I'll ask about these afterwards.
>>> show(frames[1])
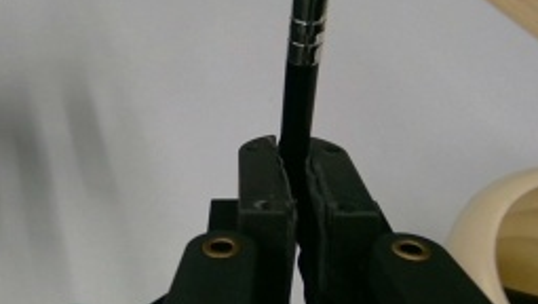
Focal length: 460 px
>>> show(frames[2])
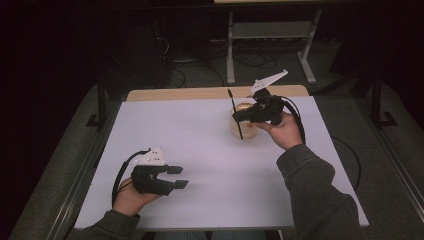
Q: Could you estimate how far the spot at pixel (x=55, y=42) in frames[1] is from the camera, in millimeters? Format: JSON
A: {"value_mm": 409}
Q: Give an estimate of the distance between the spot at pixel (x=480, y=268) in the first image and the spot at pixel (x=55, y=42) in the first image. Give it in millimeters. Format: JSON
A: {"value_mm": 390}
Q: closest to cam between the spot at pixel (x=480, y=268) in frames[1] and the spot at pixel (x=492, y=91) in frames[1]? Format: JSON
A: {"value": "spot at pixel (x=480, y=268) in frames[1]"}
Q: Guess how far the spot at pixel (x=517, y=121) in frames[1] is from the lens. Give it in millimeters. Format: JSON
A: {"value_mm": 316}
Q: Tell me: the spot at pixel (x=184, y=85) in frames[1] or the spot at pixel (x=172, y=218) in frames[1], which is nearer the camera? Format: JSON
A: {"value": "spot at pixel (x=172, y=218) in frames[1]"}
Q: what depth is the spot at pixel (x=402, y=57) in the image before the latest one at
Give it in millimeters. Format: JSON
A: {"value_mm": 358}
